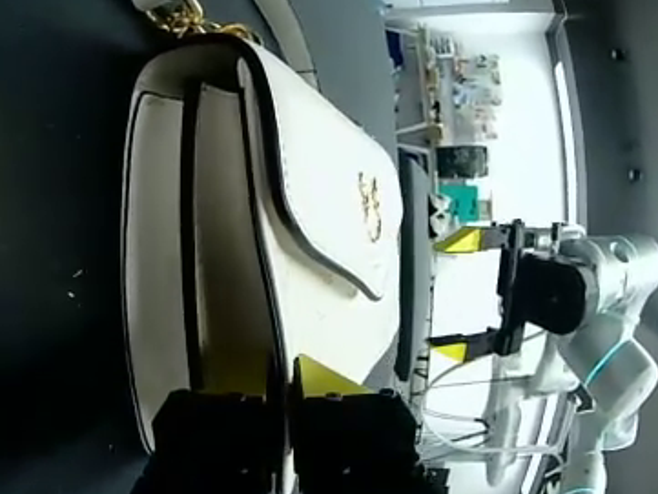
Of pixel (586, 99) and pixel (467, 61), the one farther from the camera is pixel (467, 61).
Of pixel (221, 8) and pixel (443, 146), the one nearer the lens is pixel (221, 8).
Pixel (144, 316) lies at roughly 0.4 feet from the camera.
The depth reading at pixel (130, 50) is 0.3 feet.
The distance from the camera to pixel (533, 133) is 14.6 feet.
